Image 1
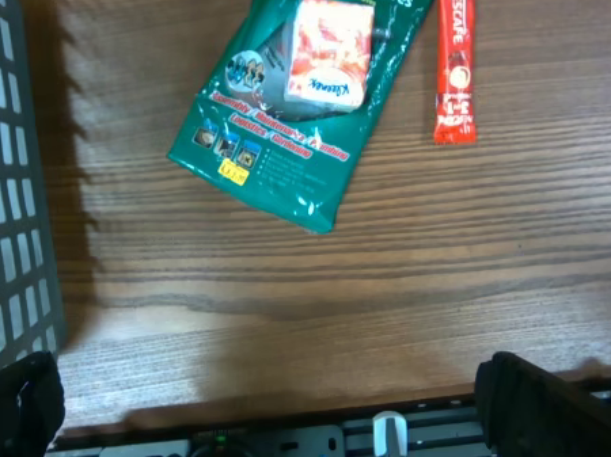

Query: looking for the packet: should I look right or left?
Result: Right.
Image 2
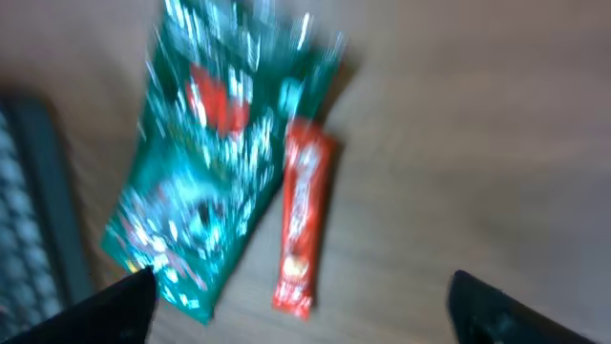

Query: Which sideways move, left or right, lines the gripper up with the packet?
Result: Left.
